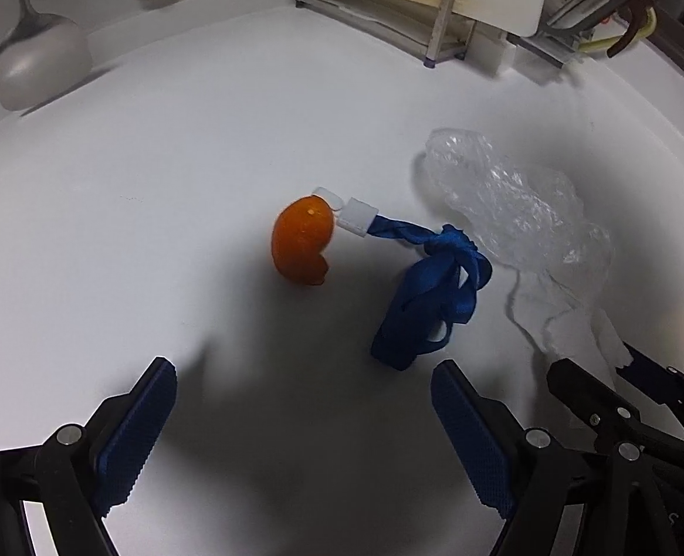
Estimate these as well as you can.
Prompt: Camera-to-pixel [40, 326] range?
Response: 5.3in.

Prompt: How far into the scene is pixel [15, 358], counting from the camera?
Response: 4.8in.

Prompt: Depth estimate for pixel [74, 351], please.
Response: 5.2in.

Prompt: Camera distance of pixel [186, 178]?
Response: 7.7in.

